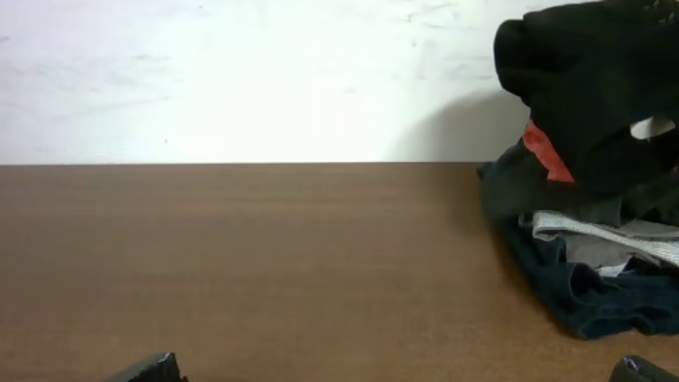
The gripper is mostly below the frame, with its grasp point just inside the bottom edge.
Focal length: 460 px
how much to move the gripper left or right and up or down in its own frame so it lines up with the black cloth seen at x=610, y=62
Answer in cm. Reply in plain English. It's 15.4 centimetres to the right and 3.2 centimetres up in the gripper's frame.
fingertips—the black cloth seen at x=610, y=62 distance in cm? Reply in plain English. Close to 31.4 centimetres.
